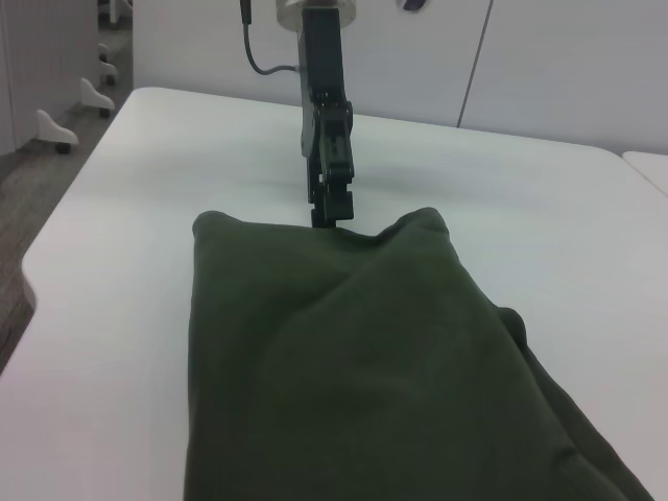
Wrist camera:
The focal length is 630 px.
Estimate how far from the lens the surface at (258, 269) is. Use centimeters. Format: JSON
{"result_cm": 40}
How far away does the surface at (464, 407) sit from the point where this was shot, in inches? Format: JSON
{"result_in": 13}
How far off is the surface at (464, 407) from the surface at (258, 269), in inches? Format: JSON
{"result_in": 6}
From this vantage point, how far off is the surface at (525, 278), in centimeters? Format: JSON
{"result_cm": 50}
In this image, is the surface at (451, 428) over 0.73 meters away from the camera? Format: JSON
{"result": false}
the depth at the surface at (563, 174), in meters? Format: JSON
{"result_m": 0.72}
